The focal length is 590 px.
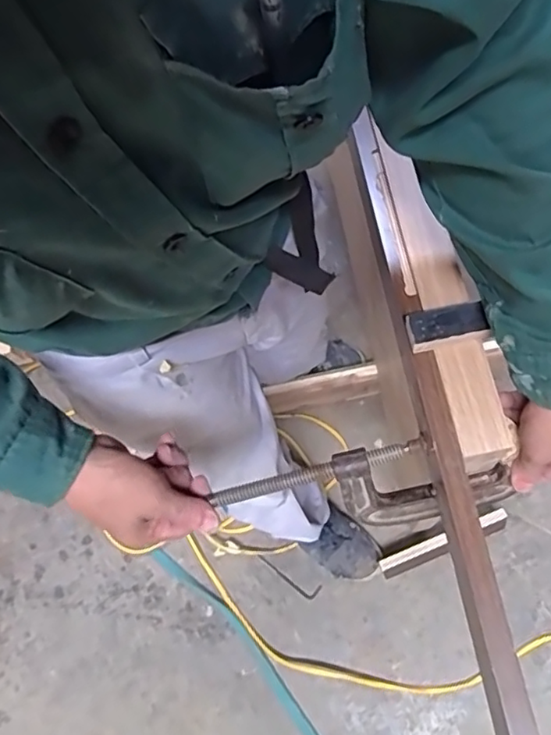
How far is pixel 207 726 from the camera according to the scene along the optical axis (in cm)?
114.8

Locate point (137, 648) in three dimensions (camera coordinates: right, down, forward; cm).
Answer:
(-25.1, 52.7, 121.1)

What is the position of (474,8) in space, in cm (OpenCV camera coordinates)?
(8.8, -16.0, 24.2)

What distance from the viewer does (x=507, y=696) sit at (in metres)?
0.38

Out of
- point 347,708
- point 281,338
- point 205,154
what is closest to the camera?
point 205,154

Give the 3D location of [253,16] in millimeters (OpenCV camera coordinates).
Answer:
(-9, -152, 247)

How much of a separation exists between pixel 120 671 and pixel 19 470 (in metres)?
0.91

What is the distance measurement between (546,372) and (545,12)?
0.23m

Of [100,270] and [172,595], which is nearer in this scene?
[100,270]

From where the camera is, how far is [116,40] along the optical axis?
0.750ft

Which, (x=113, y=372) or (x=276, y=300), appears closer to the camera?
(x=113, y=372)

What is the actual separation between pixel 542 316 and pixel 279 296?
328mm

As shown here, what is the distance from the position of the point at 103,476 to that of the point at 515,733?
0.33 m

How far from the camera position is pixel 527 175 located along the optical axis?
0.32m

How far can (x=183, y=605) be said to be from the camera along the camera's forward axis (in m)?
1.22

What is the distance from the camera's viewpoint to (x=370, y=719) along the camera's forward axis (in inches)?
42.86

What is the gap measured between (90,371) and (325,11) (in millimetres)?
381

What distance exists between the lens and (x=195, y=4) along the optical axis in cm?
23.3

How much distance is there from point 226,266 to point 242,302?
0.10 metres

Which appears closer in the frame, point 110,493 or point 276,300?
point 110,493

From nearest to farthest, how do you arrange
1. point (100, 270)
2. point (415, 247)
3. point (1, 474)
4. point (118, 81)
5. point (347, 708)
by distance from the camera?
point (118, 81) → point (100, 270) → point (1, 474) → point (415, 247) → point (347, 708)

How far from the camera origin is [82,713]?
119.7cm

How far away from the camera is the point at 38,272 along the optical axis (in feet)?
0.98
